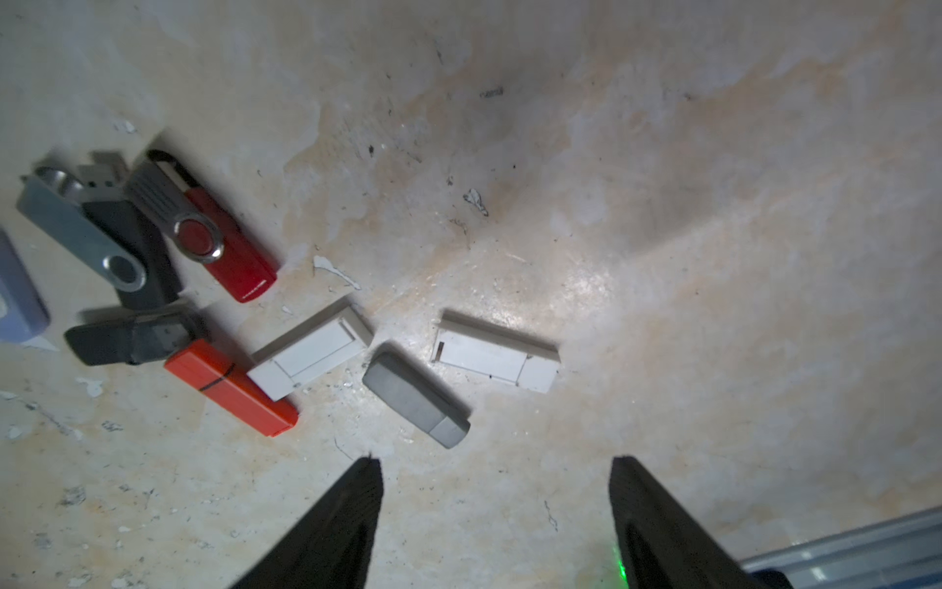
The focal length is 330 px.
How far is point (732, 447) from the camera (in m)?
0.172
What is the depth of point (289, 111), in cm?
11.4
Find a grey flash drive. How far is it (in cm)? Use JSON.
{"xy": [415, 393], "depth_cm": 15.1}
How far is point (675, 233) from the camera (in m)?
0.129
